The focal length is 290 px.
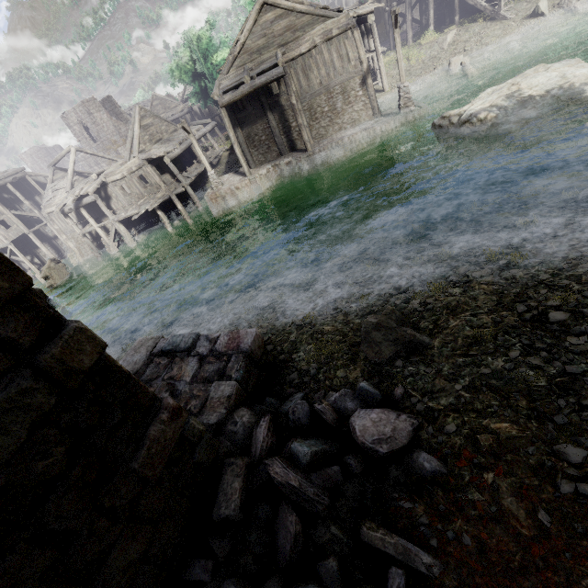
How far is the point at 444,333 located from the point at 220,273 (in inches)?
436

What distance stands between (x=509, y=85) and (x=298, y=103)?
12.4m

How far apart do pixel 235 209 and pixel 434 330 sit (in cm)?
1901

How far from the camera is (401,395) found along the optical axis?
179 inches

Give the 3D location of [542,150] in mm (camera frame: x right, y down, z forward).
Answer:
(9213, -5330, 10898)

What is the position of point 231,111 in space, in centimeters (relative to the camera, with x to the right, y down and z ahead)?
(-443, -1282, 2067)

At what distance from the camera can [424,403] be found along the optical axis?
4.30 m

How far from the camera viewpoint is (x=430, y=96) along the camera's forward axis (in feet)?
67.7

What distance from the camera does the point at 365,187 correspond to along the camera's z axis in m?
15.1

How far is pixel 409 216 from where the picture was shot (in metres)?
11.0

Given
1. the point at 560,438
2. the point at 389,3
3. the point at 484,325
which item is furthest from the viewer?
the point at 389,3

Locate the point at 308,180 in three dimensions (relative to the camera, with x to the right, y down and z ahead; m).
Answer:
(0.95, -7.60, 19.69)

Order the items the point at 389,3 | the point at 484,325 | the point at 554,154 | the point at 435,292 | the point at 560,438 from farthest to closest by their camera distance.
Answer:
the point at 389,3, the point at 554,154, the point at 435,292, the point at 484,325, the point at 560,438

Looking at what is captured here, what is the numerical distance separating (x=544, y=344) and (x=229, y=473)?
4783 millimetres

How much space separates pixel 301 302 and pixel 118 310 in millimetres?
12173

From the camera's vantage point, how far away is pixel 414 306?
6441mm

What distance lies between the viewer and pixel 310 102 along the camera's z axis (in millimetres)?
20500

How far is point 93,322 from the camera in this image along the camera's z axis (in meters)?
16.1

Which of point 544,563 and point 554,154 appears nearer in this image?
point 544,563

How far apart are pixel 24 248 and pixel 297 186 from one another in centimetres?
3504

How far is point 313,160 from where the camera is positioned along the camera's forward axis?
2011cm

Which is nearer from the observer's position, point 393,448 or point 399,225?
point 393,448

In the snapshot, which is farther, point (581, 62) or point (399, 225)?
point (581, 62)
